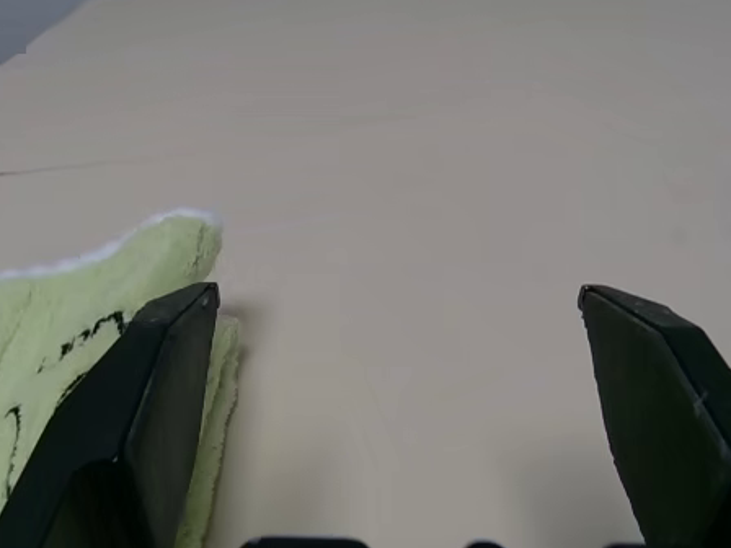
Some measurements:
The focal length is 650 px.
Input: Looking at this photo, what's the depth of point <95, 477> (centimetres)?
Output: Measured from the camera, point <95, 477> is 7.4 centimetres away.
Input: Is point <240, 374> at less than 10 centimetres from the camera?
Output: no
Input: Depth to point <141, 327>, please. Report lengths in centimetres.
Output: The range from the camera to point <141, 327> is 9.8 centimetres.
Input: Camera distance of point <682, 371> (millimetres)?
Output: The camera is separated from point <682, 371> by 92 millimetres.
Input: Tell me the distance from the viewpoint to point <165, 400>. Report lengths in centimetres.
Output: The depth of point <165, 400> is 9.1 centimetres.
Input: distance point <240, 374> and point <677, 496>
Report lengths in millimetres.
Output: The segment joining point <240, 374> and point <677, 496> has a length of 165 millimetres.
